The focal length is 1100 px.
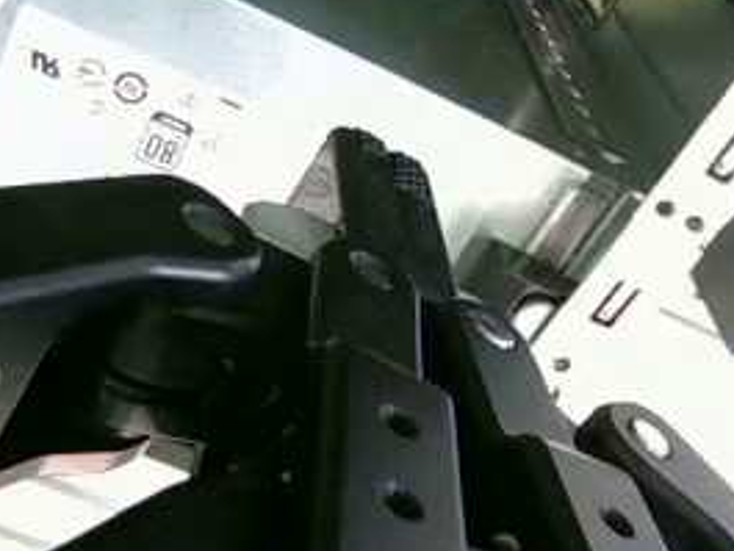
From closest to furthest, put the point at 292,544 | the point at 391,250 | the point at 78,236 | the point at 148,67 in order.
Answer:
the point at 292,544 → the point at 78,236 → the point at 391,250 → the point at 148,67

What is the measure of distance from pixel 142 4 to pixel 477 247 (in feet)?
0.279

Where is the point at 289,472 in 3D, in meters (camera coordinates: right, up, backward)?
(-0.006, -0.016, -0.089)

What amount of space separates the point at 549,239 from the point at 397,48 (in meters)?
0.051

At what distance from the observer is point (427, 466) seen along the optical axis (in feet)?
0.289

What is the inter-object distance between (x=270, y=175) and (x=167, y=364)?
11.9 cm

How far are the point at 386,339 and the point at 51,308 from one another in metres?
0.034

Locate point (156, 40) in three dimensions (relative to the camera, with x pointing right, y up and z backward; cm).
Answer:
(-4.1, 4.5, -20.8)

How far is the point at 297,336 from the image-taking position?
0.364 ft

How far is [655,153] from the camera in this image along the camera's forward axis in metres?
0.240

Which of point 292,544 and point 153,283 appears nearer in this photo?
point 292,544

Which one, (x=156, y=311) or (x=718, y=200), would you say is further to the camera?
(x=718, y=200)

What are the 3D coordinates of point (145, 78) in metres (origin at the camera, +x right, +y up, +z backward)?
(-0.043, 0.039, -0.212)

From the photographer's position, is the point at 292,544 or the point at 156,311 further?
the point at 156,311

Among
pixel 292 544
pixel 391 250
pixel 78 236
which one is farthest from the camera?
pixel 391 250

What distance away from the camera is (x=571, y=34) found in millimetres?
310

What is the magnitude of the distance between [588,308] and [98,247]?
5.72 inches

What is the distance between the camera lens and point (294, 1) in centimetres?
21.9

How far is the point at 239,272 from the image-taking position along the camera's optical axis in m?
0.107

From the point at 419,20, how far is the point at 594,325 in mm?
81

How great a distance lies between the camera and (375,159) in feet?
0.508

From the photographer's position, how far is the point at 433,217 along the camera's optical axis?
14.6 centimetres

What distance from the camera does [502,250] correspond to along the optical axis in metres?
0.232
